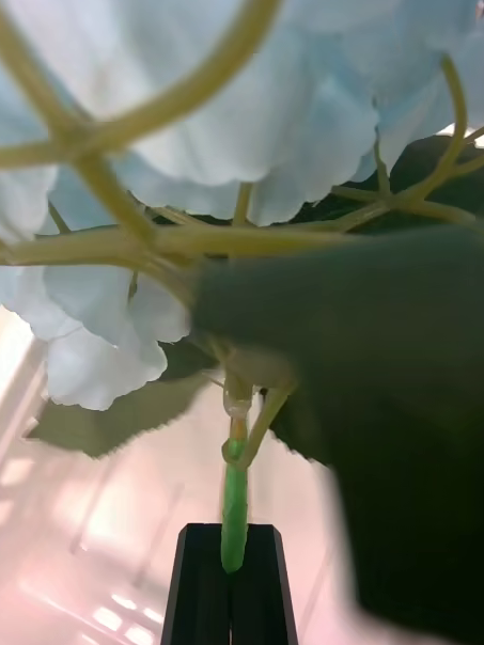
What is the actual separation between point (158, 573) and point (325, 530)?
113 millimetres

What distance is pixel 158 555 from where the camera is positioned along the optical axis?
273 mm

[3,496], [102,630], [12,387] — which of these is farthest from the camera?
[102,630]

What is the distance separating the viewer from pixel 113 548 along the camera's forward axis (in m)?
0.275

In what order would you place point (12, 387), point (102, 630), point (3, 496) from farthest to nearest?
point (102, 630) → point (3, 496) → point (12, 387)

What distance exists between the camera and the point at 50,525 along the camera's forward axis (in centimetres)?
27.8

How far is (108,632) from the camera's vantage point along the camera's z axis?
0.852 feet

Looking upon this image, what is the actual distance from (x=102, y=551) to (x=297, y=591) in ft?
0.429

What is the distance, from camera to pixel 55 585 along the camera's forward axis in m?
0.268

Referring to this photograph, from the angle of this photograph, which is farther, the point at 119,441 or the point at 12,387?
the point at 119,441

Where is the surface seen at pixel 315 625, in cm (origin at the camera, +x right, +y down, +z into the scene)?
(4.6, 19.0, 25.8)

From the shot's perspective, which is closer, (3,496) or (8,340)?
(8,340)

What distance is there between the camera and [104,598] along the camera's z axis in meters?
0.267

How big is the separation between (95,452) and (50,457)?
36mm

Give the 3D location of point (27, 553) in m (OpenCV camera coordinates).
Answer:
(-0.141, 0.152, 0.268)

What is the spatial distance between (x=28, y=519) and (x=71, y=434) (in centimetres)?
7.4

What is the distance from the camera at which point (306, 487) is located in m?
0.280

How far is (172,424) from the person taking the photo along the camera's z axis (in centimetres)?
29.5

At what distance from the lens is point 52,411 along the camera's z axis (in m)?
0.235

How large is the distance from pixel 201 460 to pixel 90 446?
0.248 ft

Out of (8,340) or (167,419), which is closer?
(8,340)

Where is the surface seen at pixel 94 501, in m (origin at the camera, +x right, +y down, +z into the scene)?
(-0.101, 0.123, 0.283)

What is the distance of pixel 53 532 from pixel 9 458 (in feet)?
0.292
